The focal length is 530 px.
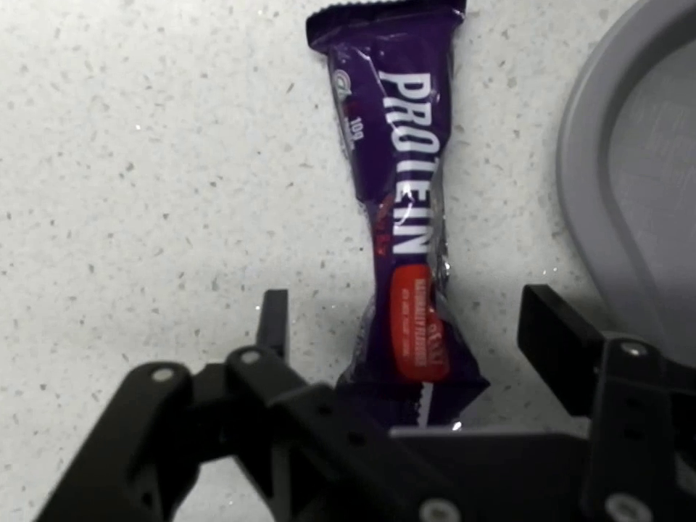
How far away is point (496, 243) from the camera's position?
189mm

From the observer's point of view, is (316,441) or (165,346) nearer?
(316,441)

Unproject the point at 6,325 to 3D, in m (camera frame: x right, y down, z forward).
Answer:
(-0.134, 0.025, 0.198)

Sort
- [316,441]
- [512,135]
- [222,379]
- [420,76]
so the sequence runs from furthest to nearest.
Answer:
[512,135] > [420,76] > [222,379] > [316,441]

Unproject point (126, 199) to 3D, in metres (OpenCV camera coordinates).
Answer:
(-0.081, -0.023, 0.188)

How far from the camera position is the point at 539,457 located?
0.296 feet

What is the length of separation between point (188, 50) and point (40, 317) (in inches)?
4.56

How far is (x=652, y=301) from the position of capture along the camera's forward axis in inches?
6.92

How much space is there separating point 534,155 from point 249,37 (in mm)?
104

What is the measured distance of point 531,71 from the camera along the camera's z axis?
178 millimetres

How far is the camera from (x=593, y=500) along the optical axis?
7.3 centimetres

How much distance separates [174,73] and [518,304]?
146 mm

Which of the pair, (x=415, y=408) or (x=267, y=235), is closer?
(x=415, y=408)

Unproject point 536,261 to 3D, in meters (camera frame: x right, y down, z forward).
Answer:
(0.065, 0.000, 0.190)

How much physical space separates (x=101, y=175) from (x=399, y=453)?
0.155 m

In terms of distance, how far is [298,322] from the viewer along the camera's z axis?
0.196 metres

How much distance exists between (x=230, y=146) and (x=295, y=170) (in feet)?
0.081

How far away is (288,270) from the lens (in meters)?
0.192

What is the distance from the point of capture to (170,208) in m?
0.188

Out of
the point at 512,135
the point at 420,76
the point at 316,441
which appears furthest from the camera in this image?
the point at 512,135

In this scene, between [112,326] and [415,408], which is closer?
[415,408]

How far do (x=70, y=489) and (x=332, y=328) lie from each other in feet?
0.407

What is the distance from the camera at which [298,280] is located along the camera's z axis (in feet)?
0.632
